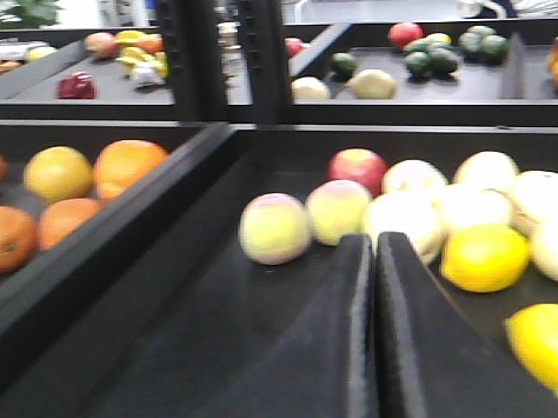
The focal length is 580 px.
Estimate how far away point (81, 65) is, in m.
1.621
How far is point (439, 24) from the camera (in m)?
1.568
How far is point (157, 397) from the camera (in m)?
0.474
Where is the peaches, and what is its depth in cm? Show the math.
Position in the image: (276, 226)
Endpoints: (239, 229), (311, 229)
Apparent size = 311 − 239 = 72 px
True size ≈ 7.8 cm
Distance from the camera = focal length × true size ÷ apparent size = 580 × 7.8 ÷ 72 = 62.8 cm
